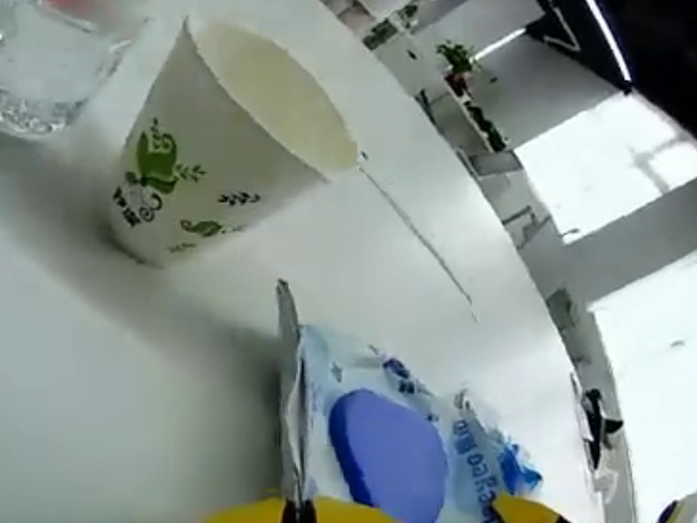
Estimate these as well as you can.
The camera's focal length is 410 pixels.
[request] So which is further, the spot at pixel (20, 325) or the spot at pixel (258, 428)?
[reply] The spot at pixel (258, 428)
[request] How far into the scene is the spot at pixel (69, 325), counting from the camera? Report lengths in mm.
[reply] Approx. 107 millimeters
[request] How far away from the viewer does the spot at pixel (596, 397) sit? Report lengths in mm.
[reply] Approx. 1454 millimeters
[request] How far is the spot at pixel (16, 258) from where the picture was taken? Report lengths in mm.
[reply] Approx. 100 millimeters
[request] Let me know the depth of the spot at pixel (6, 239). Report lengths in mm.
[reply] Approx. 99 millimeters
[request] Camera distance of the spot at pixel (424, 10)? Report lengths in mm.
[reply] Approx. 5053 millimeters
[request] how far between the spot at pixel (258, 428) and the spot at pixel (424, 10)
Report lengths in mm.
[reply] Approx. 6326 millimeters
